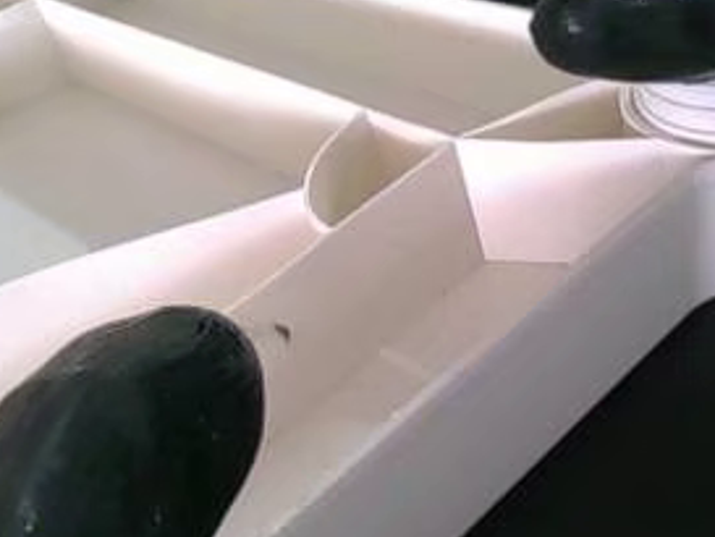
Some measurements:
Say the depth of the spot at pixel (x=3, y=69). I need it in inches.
15.5
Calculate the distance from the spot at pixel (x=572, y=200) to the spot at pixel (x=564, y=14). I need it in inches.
2.3
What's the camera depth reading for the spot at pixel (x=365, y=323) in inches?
9.4
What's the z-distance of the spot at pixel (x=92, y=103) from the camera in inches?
15.4
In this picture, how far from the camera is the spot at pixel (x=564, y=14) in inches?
7.3
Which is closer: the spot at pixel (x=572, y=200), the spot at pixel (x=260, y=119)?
spot at pixel (x=572, y=200)
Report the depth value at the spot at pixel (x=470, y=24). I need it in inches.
11.4
